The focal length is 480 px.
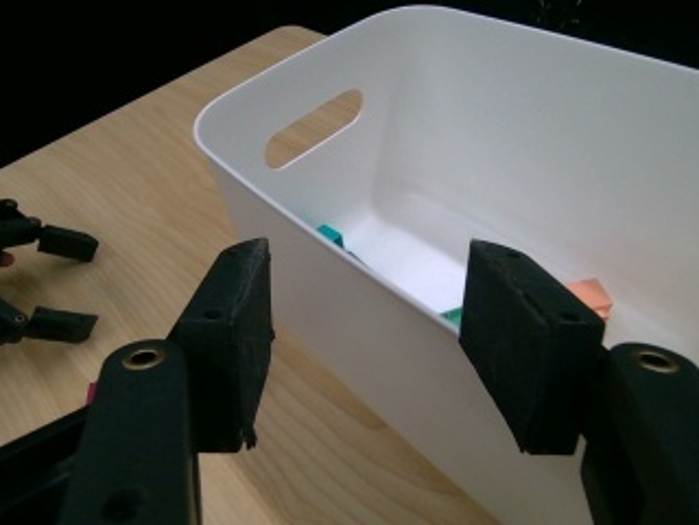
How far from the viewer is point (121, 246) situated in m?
0.389

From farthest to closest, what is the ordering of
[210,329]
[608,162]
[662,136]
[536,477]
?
[608,162] > [662,136] > [536,477] > [210,329]

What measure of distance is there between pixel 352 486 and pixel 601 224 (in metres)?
0.209

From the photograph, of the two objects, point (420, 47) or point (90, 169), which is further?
point (90, 169)

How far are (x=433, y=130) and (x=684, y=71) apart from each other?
0.498ft

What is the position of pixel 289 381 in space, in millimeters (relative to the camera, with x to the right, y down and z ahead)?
(-38, 74, 296)

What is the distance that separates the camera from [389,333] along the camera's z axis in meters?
0.178

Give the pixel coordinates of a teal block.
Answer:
(330,235)

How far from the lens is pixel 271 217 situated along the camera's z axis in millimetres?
192

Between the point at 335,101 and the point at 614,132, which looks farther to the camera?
the point at 335,101

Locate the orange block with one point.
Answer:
[593,296]

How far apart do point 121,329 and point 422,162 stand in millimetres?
253

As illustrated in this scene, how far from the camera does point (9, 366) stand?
12.54 inches

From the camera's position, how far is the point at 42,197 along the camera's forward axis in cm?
44.1

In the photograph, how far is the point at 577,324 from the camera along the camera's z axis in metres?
0.072

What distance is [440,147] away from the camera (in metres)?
0.347

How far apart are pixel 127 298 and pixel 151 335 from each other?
1.79 inches

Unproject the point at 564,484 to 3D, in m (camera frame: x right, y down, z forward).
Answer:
(0.066, 0.068, 0.149)

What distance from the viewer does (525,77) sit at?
0.274 m
